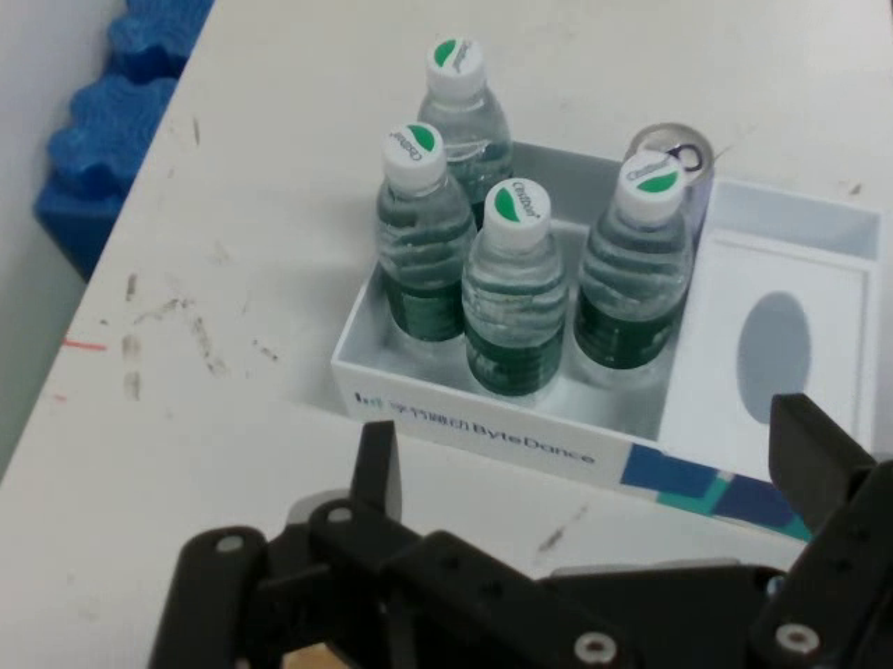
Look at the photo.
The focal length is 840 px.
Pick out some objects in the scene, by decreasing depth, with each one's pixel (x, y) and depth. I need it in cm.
1. blue foam block: [154, 39], 86.0 cm
2. blue foam block: [115, 121], 80.4 cm
3. blue foam block: [81, 229], 80.1 cm
4. white cardboard box: [784, 291], 50.4 cm
5. metal beverage can: [696, 155], 48.6 cm
6. clear plastic water bottle: [459, 103], 47.0 cm
7. clear plastic water bottle: [426, 233], 45.8 cm
8. clear plastic water bottle: [636, 262], 44.1 cm
9. clear plastic water bottle: [515, 283], 43.0 cm

